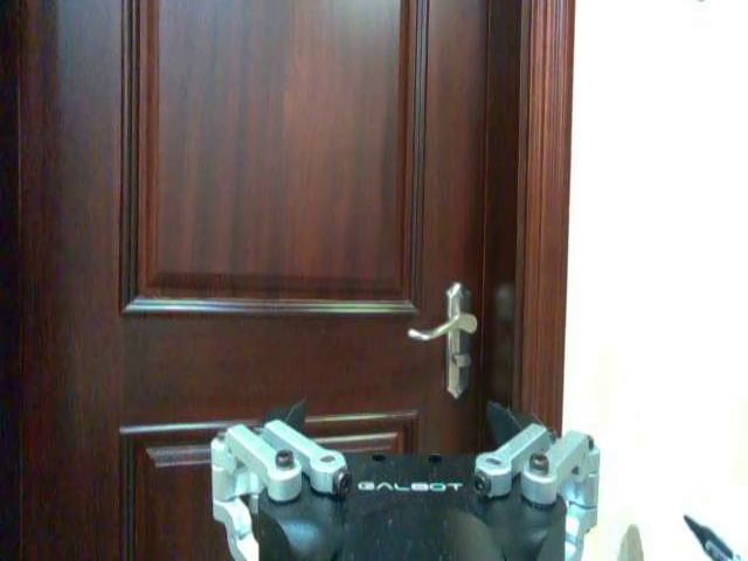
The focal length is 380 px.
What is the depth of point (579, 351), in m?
0.60
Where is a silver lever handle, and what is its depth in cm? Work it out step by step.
Pixel: (465, 321)
Endpoints: (408, 333), (477, 321)
Size in pixels = √((477 − 408)² + (333 − 321)²) = 70 px
Actual size ≈ 11.2 cm
Depth = focal length × actual size ÷ size in pixels = 380 × 11.2 ÷ 70 = 60.8 cm
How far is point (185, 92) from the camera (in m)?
0.55
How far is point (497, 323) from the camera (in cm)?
61.8
